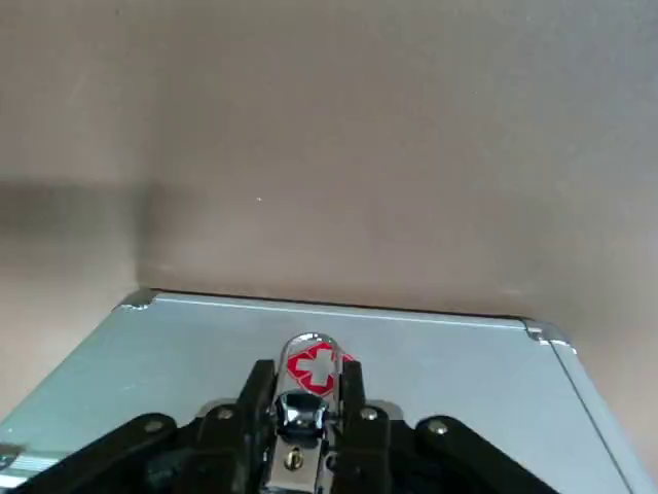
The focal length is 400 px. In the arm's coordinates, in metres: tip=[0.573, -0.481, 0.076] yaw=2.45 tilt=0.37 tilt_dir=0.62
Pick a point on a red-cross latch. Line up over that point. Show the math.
Red-cross latch: pixel (312, 369)
Going straight down, the gripper lands at: (310, 376)
Error right in the image ≈ -0.001 m
Error up in the image ≈ -0.001 m
Image right, in the arm's axes = (cos(yaw), sin(yaw)) = (cos(2.45), sin(2.45)) = (-0.770, 0.638)
Image up, in the arm's axes = (-sin(yaw), cos(yaw)) = (-0.638, -0.770)
Move = error right × image right + error up × image up = -0.001 × (-0.770, 0.638) + (-0.001) × (-0.638, -0.770) = (0.001, 0.000) m
Target = tip + move = (0.573, -0.481) + (0.001, 0.000) = (0.574, -0.481) m
Distance to move = √(0.001² + 0.000²) = 0.001 m
Lined up before moving (within 0.02 m)? 0.001 < 0.02, so yes
